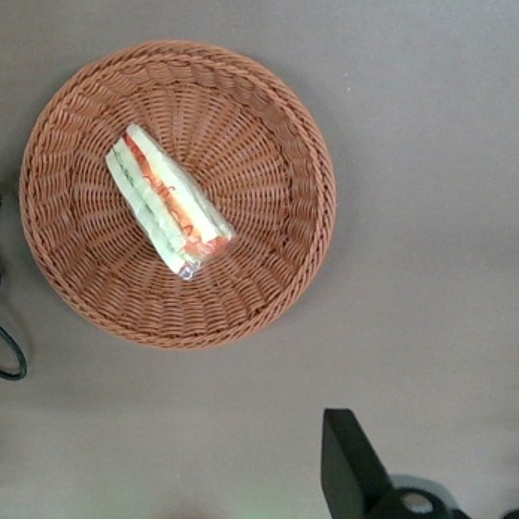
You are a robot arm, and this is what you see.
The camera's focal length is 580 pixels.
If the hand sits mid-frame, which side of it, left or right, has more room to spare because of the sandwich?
right

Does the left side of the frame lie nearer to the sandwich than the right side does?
yes

